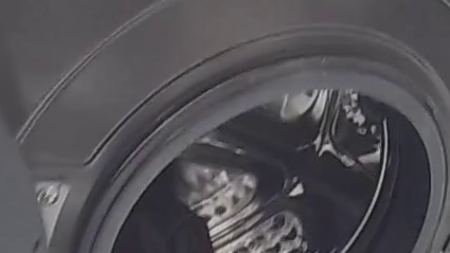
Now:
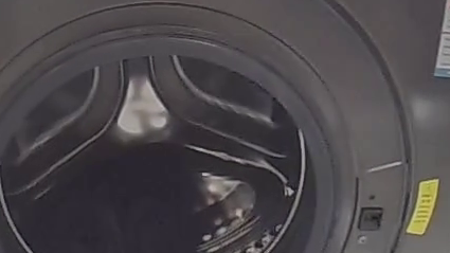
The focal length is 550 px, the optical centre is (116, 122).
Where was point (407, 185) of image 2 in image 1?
out of view
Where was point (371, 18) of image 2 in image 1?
out of view
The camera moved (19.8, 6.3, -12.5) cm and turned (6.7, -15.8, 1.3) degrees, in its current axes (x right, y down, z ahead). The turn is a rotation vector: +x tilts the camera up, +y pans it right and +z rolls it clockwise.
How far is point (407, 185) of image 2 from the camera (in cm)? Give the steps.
Match in image 1: out of view, so can't triangulate
Depth by eye ≈ 45.2 cm
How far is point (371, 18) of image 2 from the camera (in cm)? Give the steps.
Match in image 1: out of view, so can't triangulate
Depth by eye ≈ 40.2 cm
